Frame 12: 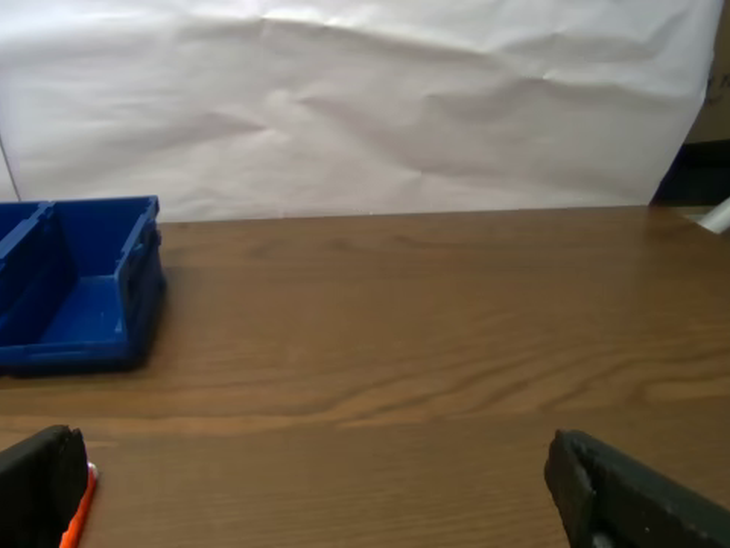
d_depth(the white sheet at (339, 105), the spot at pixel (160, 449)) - 0.246 metres
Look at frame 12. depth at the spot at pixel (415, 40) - 0.527 metres
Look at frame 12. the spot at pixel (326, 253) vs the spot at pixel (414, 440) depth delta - 0.221 metres
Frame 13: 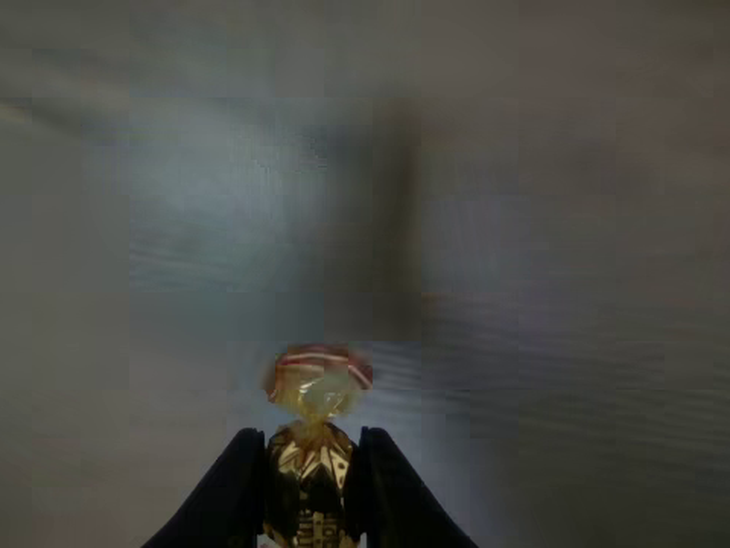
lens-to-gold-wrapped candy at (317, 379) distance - 0.086 metres
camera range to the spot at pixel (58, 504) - 0.189 metres
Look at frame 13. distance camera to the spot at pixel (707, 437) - 0.183 metres
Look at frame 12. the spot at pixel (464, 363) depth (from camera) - 0.390 metres
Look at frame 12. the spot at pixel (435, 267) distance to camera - 0.523 metres
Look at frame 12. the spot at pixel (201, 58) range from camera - 0.490 metres
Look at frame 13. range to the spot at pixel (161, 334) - 0.178 metres
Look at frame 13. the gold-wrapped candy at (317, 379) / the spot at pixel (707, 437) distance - 0.164 metres
